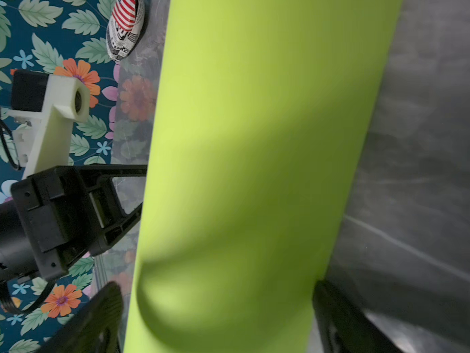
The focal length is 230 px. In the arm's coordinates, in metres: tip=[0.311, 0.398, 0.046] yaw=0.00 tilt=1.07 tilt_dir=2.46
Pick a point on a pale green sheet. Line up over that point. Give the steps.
Pale green sheet: at (279, 37)
Going straight down, the gripper lands at: (213, 294)
Gap right in the picture ≈ 0.044 m
Gap up in the picture ≈ 0.079 m
Picture right, in the arm's axes = (cos(yaw), sin(yaw)) = (cos(0.00), sin(0.00)) = (1.000, 0.000)
Picture up, in the arm's axes = (-sin(yaw), cos(yaw)) = (0.000, 1.000)
Move = gap right × picture right + gap up × picture up = 0.044 × (1.000, 0.000) + 0.079 × (0.000, 1.000) = (0.044, 0.079) m
New position = tip + move = (0.311, 0.398) + (0.044, 0.079) = (0.355, 0.477) m
Length of the move = √(0.044² + 0.079²) = 0.090 m
Lined up before the move (within 0.02 m)? 0.090 ≥ 0.02, so no
